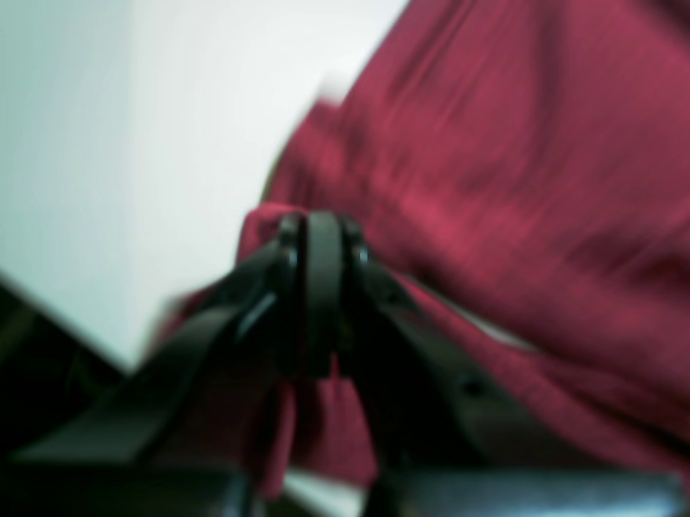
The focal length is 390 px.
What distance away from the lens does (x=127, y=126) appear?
0.532 ft

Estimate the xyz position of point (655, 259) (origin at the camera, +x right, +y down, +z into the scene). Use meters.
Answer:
(0.138, 0.001, 0.185)

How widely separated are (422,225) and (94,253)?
0.448 feet

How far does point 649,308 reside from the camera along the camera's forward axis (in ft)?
0.59

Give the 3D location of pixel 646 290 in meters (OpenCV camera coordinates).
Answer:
(0.132, 0.014, 0.182)

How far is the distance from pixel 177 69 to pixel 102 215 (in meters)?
0.07

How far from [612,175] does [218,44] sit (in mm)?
194

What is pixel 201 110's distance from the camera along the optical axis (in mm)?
169

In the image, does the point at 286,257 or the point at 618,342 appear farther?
the point at 618,342

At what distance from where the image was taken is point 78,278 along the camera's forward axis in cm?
14.7

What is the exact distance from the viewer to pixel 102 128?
0.525 feet

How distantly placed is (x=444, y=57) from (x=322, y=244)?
0.447 ft

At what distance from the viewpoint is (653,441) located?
0.17 meters

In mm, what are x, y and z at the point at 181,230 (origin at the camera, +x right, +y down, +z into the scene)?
(-69, -12, 158)

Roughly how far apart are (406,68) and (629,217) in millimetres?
123

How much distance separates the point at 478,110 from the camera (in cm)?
19.0

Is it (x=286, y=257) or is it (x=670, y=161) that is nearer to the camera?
(x=286, y=257)

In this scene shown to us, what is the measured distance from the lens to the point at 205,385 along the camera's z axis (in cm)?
6.3

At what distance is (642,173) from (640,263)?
0.05 meters

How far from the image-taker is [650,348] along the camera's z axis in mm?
171
